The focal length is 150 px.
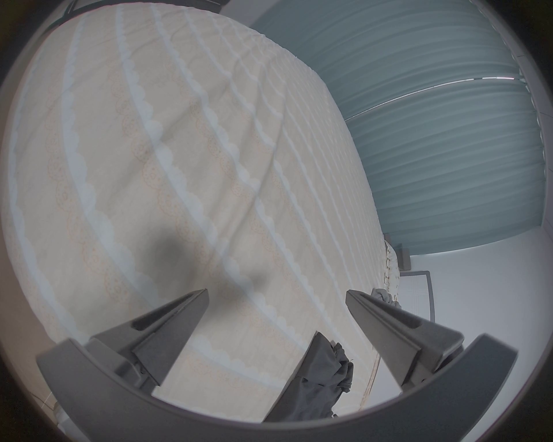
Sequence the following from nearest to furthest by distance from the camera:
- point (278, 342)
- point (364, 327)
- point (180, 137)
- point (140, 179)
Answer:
point (364, 327)
point (140, 179)
point (180, 137)
point (278, 342)

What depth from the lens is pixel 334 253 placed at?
0.335 m

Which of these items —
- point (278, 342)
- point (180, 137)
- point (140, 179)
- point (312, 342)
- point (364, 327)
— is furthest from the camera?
point (312, 342)

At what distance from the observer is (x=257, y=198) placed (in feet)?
0.624

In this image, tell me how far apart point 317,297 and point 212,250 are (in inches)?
8.54

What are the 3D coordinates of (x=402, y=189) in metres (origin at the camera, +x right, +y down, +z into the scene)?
(1.257, -0.316, 1.197)

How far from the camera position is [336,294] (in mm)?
316

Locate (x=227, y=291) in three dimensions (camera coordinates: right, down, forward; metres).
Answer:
(-0.049, 0.072, 0.140)

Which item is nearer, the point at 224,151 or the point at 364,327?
the point at 364,327

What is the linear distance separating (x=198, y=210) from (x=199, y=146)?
2.81 inches

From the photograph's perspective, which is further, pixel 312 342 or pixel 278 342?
pixel 312 342

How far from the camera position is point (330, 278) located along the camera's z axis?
0.302 meters

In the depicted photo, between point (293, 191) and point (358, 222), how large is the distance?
0.432m

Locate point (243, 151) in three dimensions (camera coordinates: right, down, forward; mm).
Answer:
(-42, -90, 182)

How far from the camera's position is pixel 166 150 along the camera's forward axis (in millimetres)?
114

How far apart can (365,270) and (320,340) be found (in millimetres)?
444

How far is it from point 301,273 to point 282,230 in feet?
0.258

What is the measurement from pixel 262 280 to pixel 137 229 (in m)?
0.141

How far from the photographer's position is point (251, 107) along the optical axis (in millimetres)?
202

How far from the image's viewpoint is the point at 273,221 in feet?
0.675

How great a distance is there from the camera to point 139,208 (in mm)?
95

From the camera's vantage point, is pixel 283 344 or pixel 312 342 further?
pixel 312 342

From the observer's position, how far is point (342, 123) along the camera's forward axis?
811 mm
